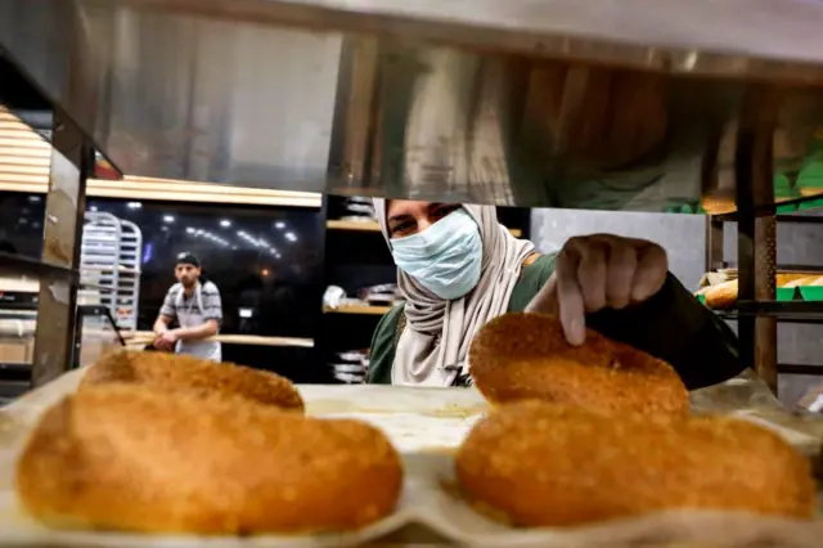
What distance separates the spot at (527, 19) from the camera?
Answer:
69.6 centimeters
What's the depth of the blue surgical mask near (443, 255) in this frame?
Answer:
154.3 centimeters
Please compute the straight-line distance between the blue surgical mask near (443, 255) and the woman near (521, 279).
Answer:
13.6 centimeters
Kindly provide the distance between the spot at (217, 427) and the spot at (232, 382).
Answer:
23.2 centimeters
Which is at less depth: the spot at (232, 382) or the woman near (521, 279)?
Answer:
The spot at (232, 382)
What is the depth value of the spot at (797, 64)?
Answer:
72.9 centimeters
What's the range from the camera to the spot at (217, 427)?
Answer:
70.5 centimeters
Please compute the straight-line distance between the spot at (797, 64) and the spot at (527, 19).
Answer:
19.0 centimeters
